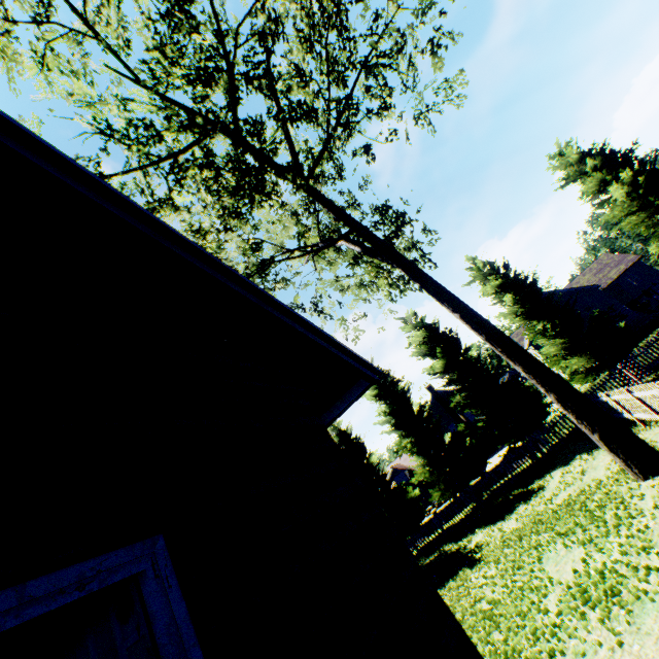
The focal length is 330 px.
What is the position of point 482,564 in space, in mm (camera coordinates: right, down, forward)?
(5014, 7715, 10805)

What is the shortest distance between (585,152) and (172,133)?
2559 centimetres

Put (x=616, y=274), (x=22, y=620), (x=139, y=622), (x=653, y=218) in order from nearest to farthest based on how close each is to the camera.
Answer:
(x=22, y=620) → (x=139, y=622) → (x=653, y=218) → (x=616, y=274)

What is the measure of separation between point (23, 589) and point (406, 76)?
1574 cm

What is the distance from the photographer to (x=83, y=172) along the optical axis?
2113 mm

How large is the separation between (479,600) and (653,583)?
4.94 metres

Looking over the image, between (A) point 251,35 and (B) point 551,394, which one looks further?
(A) point 251,35

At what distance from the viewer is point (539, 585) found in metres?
7.06

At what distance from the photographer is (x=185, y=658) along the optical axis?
115 cm

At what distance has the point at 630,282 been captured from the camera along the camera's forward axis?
4691 cm

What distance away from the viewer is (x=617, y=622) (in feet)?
15.8

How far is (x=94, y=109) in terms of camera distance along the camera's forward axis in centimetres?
1144

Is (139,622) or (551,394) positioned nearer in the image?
(139,622)

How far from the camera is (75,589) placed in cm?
107

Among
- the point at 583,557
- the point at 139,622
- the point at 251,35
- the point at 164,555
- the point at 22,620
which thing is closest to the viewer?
the point at 22,620

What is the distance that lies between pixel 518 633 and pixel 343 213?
39.0 feet

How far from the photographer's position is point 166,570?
1.30 m

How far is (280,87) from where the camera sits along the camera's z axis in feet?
40.7

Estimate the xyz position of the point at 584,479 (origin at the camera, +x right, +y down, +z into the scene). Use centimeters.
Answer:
(848, 499, 1097)

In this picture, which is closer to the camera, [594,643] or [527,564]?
[594,643]

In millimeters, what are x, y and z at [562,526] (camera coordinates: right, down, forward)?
(6188, 5232, 8742)

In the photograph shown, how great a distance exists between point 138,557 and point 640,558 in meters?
8.02

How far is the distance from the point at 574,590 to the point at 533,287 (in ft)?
64.0
